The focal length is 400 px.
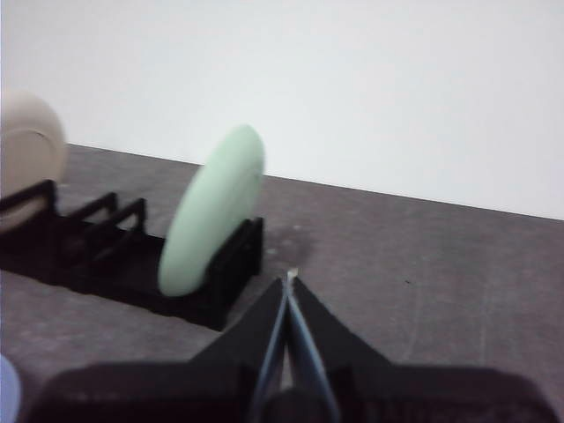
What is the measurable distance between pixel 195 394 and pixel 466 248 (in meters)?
0.607

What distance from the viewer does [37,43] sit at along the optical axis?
0.821 metres

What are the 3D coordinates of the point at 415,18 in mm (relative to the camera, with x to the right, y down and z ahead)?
(203, -309, 642)

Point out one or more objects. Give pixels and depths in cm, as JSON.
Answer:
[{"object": "blue plate", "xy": [5, 391], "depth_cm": 31.4}, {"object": "pale green plate", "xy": [212, 212], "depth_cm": 34.4}]

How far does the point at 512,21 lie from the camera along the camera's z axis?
2.006 feet

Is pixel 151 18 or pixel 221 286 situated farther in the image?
pixel 151 18

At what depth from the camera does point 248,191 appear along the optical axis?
41.2cm

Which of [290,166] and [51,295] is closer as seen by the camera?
[51,295]

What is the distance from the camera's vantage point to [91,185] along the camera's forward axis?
2.318 ft

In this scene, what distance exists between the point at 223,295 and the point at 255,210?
0.276m

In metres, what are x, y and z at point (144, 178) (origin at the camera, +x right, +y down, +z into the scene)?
(-0.273, -0.060, 0.749)

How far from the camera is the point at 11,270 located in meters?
0.473

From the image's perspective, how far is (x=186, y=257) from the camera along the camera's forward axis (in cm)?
34.8

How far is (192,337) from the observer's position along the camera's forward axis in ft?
1.315

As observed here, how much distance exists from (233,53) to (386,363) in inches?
29.07

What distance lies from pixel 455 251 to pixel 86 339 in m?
0.485

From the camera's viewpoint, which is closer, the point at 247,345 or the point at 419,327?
the point at 247,345

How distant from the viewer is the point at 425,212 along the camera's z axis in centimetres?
69.5
